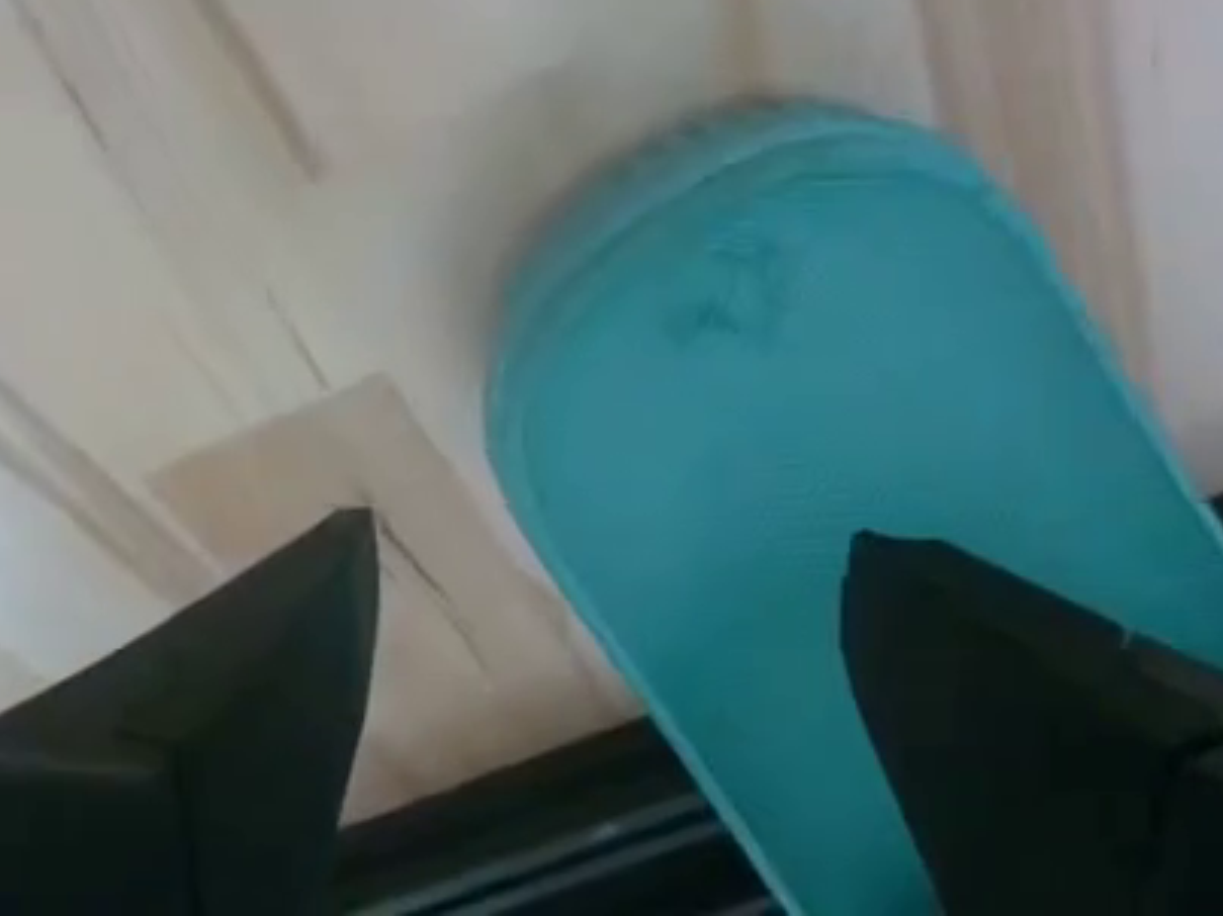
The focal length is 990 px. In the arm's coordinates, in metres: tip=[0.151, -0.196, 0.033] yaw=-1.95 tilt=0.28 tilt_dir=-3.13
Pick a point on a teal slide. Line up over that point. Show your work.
Teal slide: at (802, 359)
Going straight down, the gripper lands at: (567, 384)
Gap right in the picture ≈ 0.033 m
Gap up in the picture ≈ 0.000 m
Picture right, in the arm's axes = (cos(yaw), sin(yaw)) = (cos(-1.95), sin(-1.95)) = (-0.370, -0.929)
Picture up, in the arm's axes = (-sin(yaw), cos(yaw)) = (0.929, -0.370)
Move = gap right × picture right + gap up × picture up = 0.033 × (-0.370, -0.929) + 0.000 × (0.929, -0.370) = (-0.012, -0.031) m
New position = tip + move = (0.151, -0.196) + (-0.012, -0.031) = (0.139, -0.227) m
Length of the move = √((-0.012)² + (-0.031)²) = 0.033 m
Lined up to begin with (within 0.02 m)? 0.033 ≥ 0.02, so no
